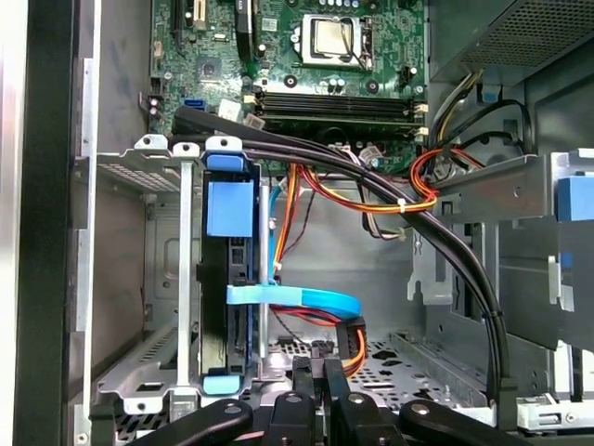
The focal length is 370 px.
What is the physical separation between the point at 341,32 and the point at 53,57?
0.24 m

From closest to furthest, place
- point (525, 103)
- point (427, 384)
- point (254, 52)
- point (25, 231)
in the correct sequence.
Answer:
point (25, 231)
point (427, 384)
point (254, 52)
point (525, 103)

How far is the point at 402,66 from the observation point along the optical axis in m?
0.33

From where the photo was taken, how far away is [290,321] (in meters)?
0.33

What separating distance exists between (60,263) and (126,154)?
0.06m

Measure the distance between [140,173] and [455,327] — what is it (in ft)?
0.83

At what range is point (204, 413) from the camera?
0.338 ft

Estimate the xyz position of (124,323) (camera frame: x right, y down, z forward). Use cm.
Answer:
(-12.1, 6.7, 25.6)

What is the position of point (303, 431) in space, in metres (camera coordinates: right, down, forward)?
(0.001, 0.051, 0.090)

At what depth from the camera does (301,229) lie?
33.7 centimetres

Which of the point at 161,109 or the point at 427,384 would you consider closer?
the point at 427,384

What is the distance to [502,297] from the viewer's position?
0.778 ft

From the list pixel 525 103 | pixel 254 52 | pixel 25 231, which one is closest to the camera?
pixel 25 231

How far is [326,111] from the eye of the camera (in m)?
0.32

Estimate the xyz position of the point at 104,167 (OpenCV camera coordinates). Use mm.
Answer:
(-108, -33, 204)

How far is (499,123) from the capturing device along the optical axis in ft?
1.16

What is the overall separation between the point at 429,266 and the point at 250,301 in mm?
173

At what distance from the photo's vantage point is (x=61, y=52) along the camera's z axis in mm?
154

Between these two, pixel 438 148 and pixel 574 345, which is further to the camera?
pixel 438 148

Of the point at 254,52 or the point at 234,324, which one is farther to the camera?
the point at 254,52

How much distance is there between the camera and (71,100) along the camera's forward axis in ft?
0.51

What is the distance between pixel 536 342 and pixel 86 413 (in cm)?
23.0

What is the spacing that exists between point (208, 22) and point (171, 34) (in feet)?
0.11
